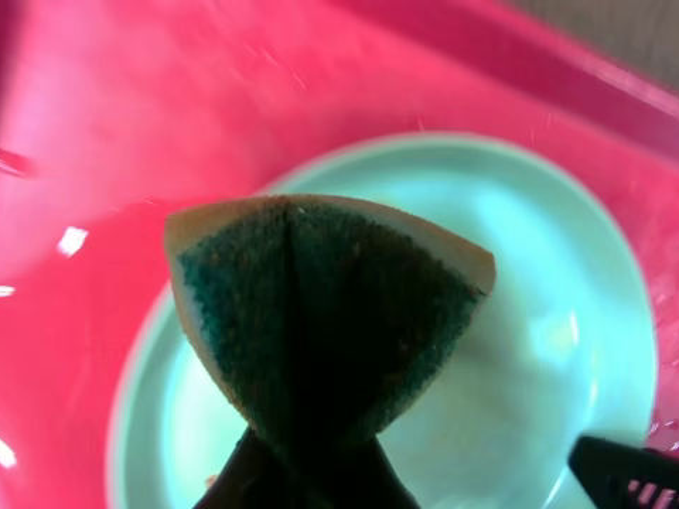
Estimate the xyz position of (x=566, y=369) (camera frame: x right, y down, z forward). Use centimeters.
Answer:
(8.9, 4.6, 18.6)

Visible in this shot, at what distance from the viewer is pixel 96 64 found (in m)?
0.119

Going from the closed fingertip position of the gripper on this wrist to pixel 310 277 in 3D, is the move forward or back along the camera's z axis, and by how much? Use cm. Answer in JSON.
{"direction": "back", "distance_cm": 2.1}

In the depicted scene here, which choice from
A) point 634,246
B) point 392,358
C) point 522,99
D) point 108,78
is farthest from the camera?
point 634,246

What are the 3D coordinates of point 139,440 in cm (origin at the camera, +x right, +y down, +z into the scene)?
(-6.2, 5.7, 13.7)

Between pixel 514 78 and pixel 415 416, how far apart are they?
122 mm

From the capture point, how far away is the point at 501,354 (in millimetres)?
175

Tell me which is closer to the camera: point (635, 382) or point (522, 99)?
point (522, 99)

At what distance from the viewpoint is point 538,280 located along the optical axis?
0.571ft

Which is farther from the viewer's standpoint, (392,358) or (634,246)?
(634,246)

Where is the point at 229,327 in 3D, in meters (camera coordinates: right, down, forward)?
(-0.016, 0.011, 0.068)

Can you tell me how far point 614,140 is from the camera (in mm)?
178

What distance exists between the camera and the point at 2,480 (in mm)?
127

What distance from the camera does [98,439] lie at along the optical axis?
134 millimetres

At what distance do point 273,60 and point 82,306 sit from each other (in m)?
0.090

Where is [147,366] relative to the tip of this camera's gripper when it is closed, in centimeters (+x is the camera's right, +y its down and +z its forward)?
(-5.1, 0.0, 4.0)

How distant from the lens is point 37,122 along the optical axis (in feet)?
0.381

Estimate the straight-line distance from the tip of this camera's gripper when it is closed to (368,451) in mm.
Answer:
29

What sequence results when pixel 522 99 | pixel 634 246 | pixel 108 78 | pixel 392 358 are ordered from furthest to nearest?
pixel 634 246 > pixel 522 99 > pixel 108 78 > pixel 392 358

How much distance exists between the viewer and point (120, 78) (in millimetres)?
121

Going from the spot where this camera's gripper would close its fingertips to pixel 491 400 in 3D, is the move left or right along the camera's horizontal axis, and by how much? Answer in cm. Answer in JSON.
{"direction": "right", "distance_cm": 6.4}

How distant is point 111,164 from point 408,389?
102mm

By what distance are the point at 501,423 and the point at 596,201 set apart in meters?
0.092

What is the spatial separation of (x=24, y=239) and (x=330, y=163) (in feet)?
0.292

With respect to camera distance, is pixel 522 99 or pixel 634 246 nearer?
pixel 522 99

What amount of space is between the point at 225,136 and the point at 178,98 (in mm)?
16

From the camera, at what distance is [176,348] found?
0.446 feet
